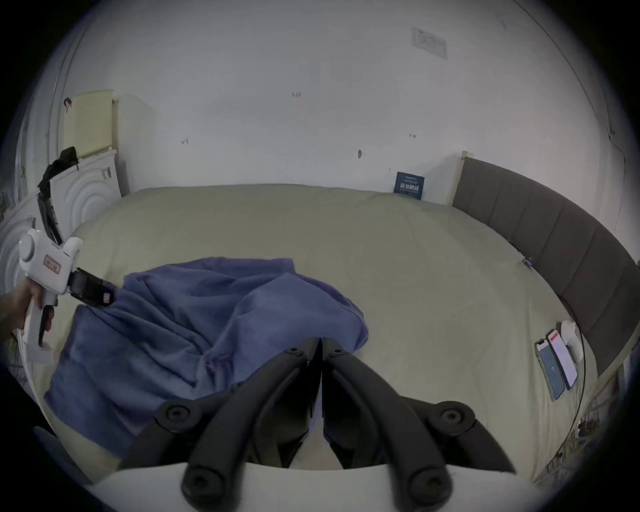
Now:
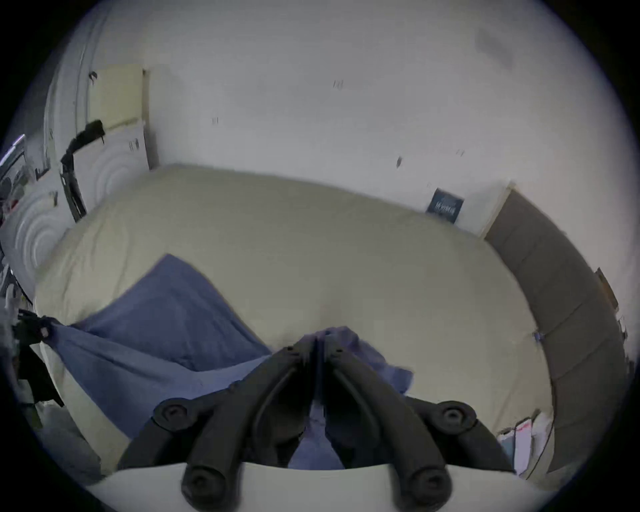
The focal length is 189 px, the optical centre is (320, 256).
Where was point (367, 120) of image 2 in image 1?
[325, 119]
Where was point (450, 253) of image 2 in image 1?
[424, 218]
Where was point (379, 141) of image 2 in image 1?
[339, 136]
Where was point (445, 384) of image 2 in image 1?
[466, 309]
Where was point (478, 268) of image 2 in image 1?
[454, 225]
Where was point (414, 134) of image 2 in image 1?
[369, 125]
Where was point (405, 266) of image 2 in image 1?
[387, 229]
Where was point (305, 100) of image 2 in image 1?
[267, 109]
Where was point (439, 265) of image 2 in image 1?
[418, 226]
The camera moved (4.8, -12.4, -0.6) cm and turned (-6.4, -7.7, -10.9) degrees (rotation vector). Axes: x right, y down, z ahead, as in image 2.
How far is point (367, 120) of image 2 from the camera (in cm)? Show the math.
Match in image 1: (325, 119)
Lens distortion: too large to triangulate
Depth by eye: about 67.3 cm
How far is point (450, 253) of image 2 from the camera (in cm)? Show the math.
Match in image 1: (424, 218)
Lens distortion: too large to triangulate
Depth by eye: about 62.5 cm
